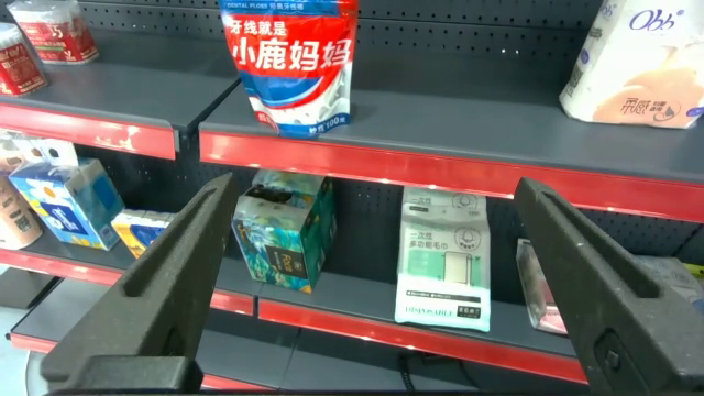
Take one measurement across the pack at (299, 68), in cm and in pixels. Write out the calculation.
Real size ≈ 13.4 cm
Edges: (238, 68), (351, 68)
Apparent size = 351 - 238 = 113 px
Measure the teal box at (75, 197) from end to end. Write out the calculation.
Real size ≈ 24.6 cm
Edges: (48, 163), (113, 244)
Apparent size = sqrt((113 - 48)^2 + (244 - 163)^2) = 104 px
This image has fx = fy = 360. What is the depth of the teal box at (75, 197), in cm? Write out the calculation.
Depth = focal length * real size / apparent size = 360 * 24.6 / 104 = 85.2 cm
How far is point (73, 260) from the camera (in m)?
0.945
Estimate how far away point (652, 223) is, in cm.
74.2
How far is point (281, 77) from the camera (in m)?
0.406
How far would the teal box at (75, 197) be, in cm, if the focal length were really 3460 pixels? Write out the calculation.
Depth = focal length * real size / apparent size = 3460 * 24.6 / 104 = 818.4 cm
